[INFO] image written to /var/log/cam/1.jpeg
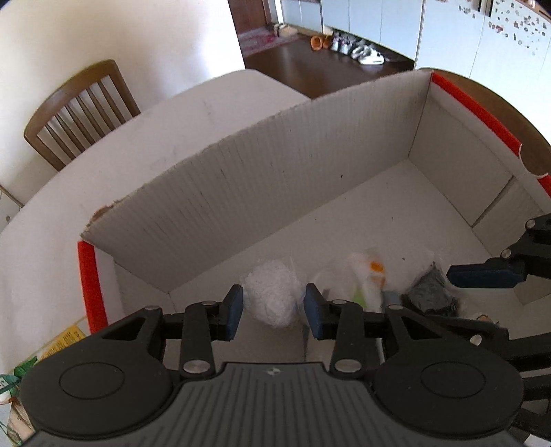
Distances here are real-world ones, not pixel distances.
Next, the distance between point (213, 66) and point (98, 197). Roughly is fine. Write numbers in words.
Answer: ninety-eight centimetres
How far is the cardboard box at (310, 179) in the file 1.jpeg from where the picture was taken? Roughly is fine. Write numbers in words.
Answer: nineteen centimetres
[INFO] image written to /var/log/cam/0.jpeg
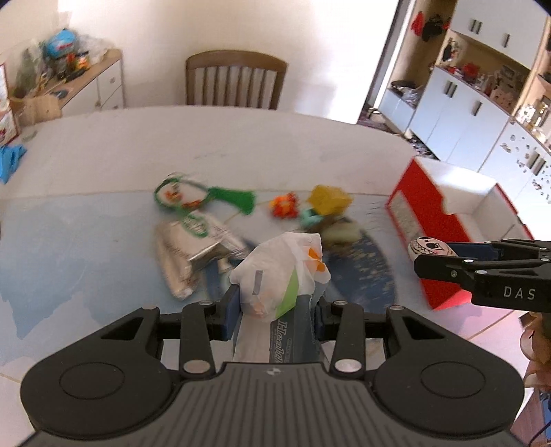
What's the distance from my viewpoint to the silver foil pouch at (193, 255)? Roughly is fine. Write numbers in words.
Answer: twenty-five centimetres
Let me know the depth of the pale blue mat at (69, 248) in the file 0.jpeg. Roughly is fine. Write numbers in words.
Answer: twenty-six centimetres
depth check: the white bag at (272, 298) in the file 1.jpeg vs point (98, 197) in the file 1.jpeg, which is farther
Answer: point (98, 197) in the file 1.jpeg
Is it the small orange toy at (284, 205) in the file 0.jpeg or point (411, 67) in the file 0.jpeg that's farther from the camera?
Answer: point (411, 67) in the file 0.jpeg
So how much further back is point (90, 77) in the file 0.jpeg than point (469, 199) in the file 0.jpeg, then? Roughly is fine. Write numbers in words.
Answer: nineteen centimetres
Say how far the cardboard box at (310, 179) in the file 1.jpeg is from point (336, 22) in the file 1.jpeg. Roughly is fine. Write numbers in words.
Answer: two hundred thirty-two centimetres
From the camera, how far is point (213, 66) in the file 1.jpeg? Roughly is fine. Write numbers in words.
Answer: ninety-eight centimetres
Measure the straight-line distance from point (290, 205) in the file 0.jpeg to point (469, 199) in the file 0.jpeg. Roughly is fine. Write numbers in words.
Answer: forty-one centimetres
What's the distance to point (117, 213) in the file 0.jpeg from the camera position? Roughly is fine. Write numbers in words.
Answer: thirty-one centimetres
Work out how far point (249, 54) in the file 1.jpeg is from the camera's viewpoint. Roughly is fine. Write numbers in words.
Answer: one hundred ninety-three centimetres
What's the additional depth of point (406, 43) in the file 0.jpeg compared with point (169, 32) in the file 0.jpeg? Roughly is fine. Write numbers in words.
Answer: one hundred twenty-eight centimetres
